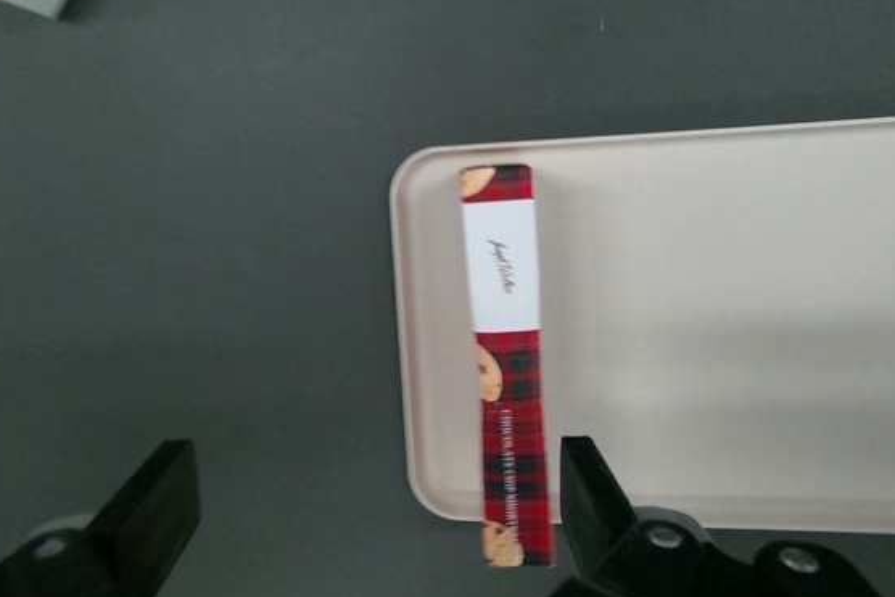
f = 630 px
<question>Point to the tray.</question>
<answer>x=736, y=327</answer>
<question>Along the line the hand is pointing, how far ahead of the fingertips does the box at x=509, y=358 lie (centimetres)?</question>
<answer>~17.1 cm</answer>
